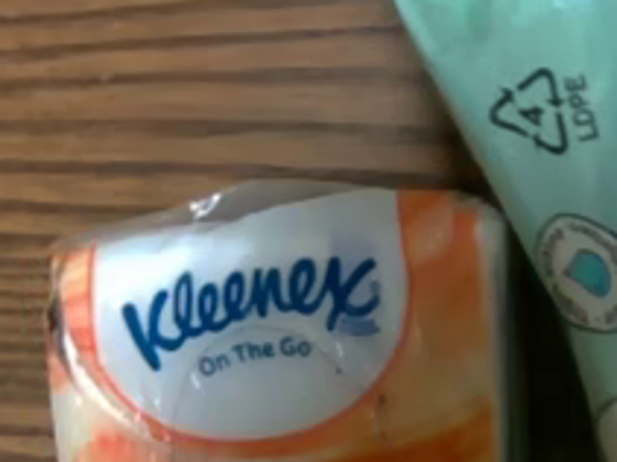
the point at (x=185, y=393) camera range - 10.2 centimetres
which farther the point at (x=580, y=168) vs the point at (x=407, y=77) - The point at (x=407, y=77)
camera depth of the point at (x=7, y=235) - 13.7 centimetres
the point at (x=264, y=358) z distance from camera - 10.0 centimetres
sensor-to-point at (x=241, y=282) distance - 10.2 centimetres
